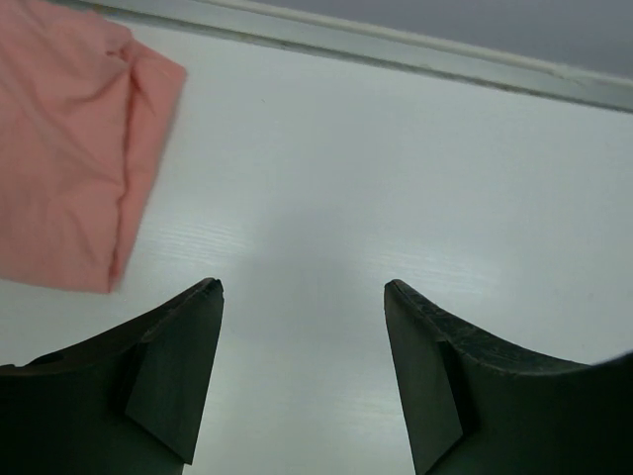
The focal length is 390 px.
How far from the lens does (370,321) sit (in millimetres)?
351

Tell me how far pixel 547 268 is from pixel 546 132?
0.133 meters

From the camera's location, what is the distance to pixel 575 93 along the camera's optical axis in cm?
37.3

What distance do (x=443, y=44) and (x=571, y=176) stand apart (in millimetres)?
181

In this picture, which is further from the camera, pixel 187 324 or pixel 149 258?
pixel 149 258

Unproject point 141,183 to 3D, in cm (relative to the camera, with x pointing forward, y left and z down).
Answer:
(31.8, 14.7, -4.9)

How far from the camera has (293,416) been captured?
0.342 meters

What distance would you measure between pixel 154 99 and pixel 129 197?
0.270 feet

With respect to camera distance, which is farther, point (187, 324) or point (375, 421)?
point (375, 421)

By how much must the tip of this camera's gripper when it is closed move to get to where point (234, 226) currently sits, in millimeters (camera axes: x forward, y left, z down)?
(189, 68, -31)

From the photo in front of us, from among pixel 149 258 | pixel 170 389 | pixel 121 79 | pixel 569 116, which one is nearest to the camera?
pixel 170 389

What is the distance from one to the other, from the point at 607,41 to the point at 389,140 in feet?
0.635

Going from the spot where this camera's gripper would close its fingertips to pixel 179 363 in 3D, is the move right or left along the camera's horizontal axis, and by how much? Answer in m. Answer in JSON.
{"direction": "left", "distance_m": 0.032}

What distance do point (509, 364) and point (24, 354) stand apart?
0.377m

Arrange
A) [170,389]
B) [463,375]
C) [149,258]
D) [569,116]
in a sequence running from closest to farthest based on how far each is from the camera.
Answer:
1. [463,375]
2. [170,389]
3. [149,258]
4. [569,116]

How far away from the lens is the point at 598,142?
1.253 feet

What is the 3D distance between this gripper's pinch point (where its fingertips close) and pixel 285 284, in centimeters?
19.6

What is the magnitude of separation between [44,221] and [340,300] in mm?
253

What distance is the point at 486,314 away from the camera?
0.365 meters

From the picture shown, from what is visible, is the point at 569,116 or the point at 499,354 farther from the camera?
the point at 569,116

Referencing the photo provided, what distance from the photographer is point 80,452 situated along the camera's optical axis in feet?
0.213

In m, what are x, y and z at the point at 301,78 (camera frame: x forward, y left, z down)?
(0.346, 0.016, -0.147)

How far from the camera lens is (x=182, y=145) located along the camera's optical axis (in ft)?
1.085

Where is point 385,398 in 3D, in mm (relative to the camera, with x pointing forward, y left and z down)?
(352, -60, 142)

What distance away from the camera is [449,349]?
0.265ft

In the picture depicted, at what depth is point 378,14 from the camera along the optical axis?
325mm

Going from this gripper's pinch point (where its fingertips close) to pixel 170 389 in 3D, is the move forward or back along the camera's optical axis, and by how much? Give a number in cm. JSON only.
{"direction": "back", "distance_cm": 5.2}
